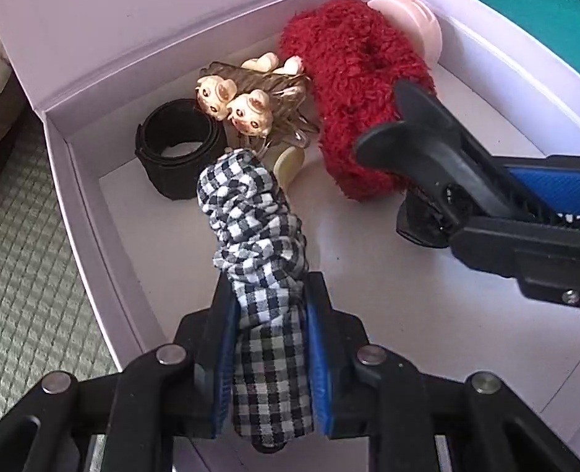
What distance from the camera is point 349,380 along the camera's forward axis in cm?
8.2

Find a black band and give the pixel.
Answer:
(178, 157)

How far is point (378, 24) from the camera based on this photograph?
0.14 metres

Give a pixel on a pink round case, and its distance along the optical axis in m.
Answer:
(413, 18), 0.165 m

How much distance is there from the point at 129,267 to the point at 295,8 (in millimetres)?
149

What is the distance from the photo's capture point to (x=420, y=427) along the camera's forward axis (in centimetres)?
6.4

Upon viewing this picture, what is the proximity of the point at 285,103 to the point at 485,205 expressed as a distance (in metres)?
0.09

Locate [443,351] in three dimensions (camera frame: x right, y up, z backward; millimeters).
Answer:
(64, -50, -147)

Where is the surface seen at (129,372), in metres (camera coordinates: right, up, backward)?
(-0.035, -0.031, -0.076)

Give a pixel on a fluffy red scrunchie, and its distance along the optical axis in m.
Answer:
[354, 101], 0.127 m

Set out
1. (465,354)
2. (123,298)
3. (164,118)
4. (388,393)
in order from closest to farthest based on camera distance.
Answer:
(388,393), (123,298), (465,354), (164,118)

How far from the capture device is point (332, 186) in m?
0.18

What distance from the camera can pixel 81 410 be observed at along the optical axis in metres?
0.07

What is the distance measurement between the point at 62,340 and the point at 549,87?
27.4cm

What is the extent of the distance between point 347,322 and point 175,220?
0.341 ft

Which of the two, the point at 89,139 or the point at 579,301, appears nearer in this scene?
the point at 579,301

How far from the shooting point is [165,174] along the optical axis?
16.0 centimetres

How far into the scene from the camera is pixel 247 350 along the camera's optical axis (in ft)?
0.34

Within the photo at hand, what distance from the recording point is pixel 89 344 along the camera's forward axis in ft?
0.50

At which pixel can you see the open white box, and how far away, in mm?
[400, 306], 156 mm

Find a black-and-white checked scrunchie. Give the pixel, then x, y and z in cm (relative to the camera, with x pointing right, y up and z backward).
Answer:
(261, 250), at (-0.8, -0.4, -11.0)
